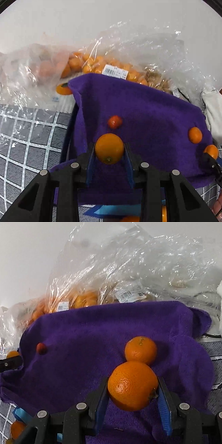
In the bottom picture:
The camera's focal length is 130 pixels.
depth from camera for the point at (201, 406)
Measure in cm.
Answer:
It's roughly 9.0 centimeters from the lens.
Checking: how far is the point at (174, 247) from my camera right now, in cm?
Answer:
Its depth is about 20.8 centimeters.
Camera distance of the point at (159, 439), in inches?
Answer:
The depth is 3.5 inches.
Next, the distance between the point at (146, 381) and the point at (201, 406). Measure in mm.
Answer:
About 64 millimeters apart.
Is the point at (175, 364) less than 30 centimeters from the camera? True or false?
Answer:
True.
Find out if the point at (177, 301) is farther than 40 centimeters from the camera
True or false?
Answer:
False.
